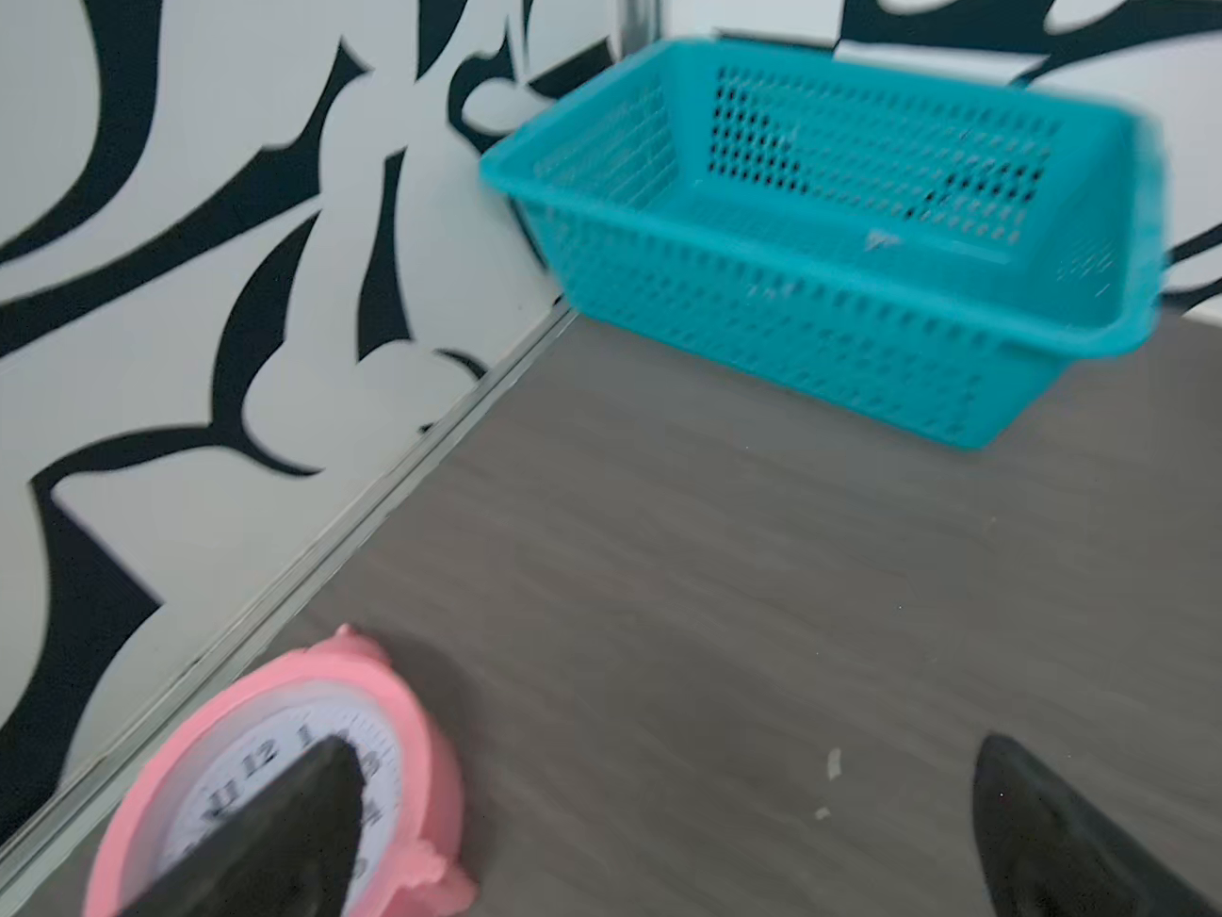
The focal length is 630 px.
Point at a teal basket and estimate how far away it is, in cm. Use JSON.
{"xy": [895, 239], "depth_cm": 49.3}
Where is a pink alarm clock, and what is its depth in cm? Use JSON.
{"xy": [330, 687], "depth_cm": 23.5}
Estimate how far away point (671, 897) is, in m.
0.221
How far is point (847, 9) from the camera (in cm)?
45.5
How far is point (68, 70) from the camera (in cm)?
23.0
